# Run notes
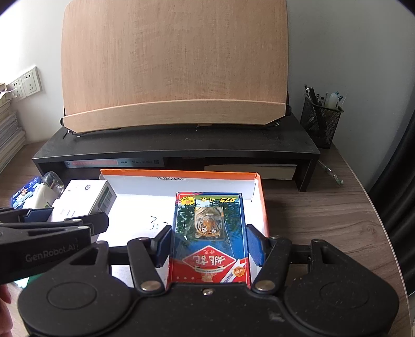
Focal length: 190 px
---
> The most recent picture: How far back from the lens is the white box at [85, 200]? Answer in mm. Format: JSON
{"value_mm": 155}
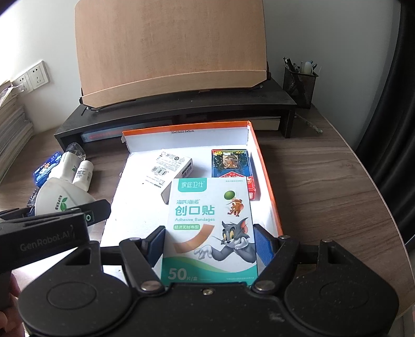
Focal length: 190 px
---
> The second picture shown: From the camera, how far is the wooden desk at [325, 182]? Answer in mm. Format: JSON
{"value_mm": 279}
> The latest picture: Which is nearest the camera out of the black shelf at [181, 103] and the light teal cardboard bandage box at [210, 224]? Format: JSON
{"value": "light teal cardboard bandage box"}
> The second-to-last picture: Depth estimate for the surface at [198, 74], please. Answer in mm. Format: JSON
{"value_mm": 263}
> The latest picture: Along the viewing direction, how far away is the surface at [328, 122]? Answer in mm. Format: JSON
{"value_mm": 406}
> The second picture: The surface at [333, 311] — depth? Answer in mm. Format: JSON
{"value_mm": 35}
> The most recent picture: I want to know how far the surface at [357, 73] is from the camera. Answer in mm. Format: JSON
{"value_mm": 441}
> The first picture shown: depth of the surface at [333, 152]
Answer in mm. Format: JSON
{"value_mm": 373}
